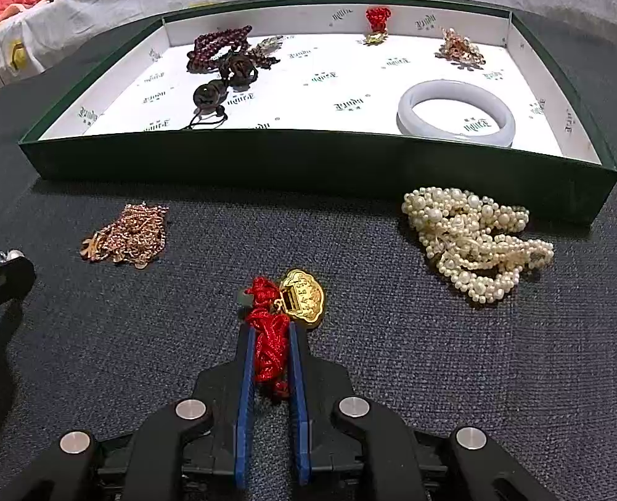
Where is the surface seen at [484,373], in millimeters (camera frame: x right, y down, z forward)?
(60, 41, 113)

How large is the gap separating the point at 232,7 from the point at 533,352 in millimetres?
338

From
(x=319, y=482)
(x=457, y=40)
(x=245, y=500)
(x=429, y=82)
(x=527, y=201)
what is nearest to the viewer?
(x=319, y=482)

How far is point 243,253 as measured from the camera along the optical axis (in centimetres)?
15.4

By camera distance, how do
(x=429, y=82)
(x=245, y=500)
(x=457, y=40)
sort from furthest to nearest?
(x=457, y=40), (x=429, y=82), (x=245, y=500)

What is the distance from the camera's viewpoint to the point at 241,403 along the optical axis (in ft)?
0.266

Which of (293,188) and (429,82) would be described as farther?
(429,82)

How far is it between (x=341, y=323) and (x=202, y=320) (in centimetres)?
5.1

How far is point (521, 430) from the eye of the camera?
0.325 feet

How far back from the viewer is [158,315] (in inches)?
5.46

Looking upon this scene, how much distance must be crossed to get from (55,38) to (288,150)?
780 mm

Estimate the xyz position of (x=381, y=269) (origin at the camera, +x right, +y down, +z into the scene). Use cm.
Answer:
(2.8, 0.7, 14.3)

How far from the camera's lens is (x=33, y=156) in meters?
0.185

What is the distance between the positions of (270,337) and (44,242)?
0.480 ft

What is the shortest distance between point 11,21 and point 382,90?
974 millimetres

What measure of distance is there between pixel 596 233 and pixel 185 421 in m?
0.183

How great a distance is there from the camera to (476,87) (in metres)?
0.200

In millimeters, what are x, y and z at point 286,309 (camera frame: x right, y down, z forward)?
(-7, 20, 128)

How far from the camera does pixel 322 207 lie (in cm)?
16.5

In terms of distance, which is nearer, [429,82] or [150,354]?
[150,354]

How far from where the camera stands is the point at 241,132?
146 millimetres

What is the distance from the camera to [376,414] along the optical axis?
77 mm
